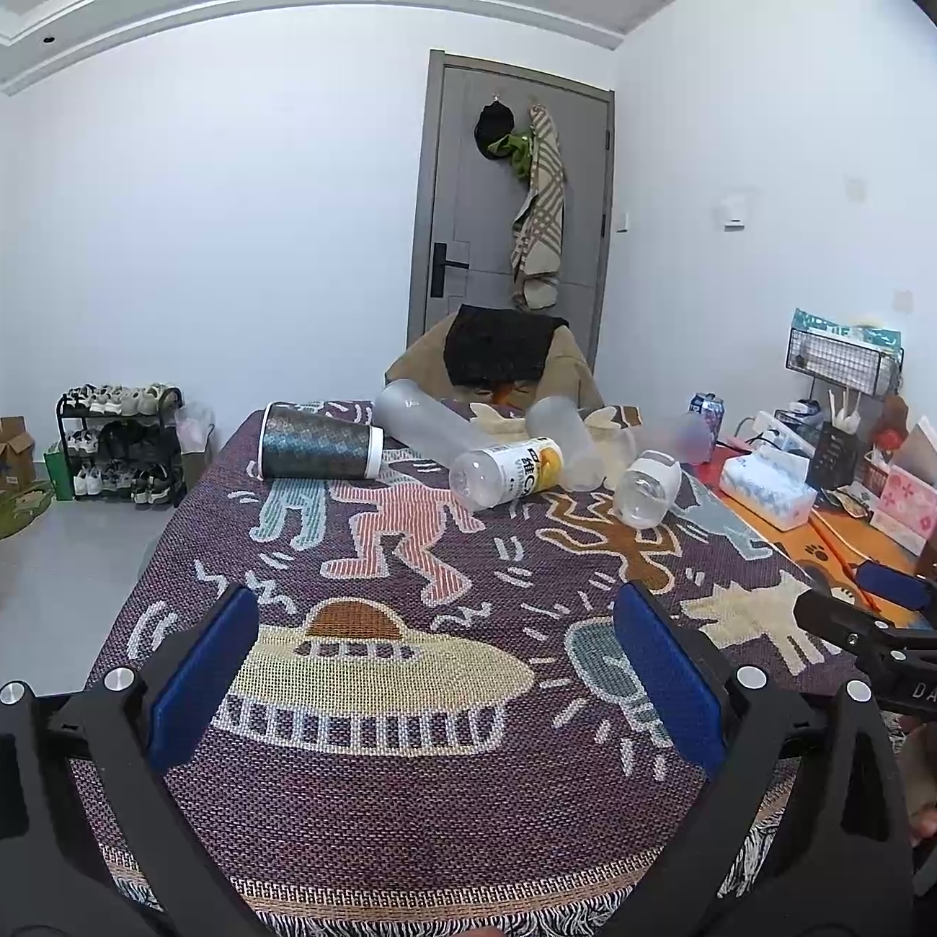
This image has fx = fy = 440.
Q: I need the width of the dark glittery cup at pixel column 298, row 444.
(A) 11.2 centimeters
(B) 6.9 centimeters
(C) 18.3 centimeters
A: B
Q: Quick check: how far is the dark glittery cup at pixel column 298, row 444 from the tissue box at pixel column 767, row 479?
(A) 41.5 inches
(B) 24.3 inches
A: B
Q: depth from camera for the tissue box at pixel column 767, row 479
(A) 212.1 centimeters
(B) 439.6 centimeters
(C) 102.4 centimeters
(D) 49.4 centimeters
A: D
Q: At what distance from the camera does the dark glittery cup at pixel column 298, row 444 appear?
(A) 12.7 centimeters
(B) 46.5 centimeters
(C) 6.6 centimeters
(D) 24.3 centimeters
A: B
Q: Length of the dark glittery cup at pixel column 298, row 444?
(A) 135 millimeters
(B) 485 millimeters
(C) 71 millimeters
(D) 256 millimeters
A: A
